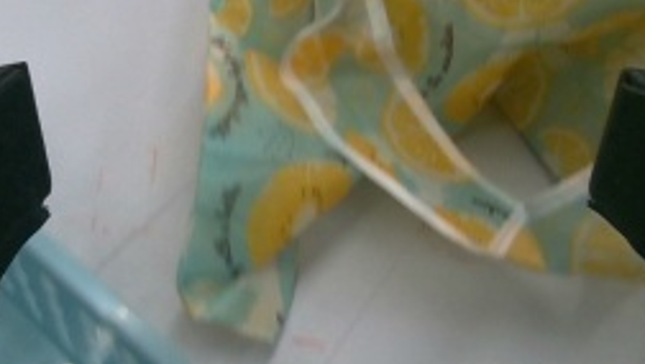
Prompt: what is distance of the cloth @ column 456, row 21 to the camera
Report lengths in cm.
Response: 25.2 cm

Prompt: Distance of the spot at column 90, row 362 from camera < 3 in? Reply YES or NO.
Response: NO

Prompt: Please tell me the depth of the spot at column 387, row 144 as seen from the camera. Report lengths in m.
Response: 0.240 m

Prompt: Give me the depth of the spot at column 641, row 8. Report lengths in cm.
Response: 23.2 cm

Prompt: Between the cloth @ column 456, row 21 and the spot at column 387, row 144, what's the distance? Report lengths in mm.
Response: 67 mm

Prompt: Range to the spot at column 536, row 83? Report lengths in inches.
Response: 11.2 in

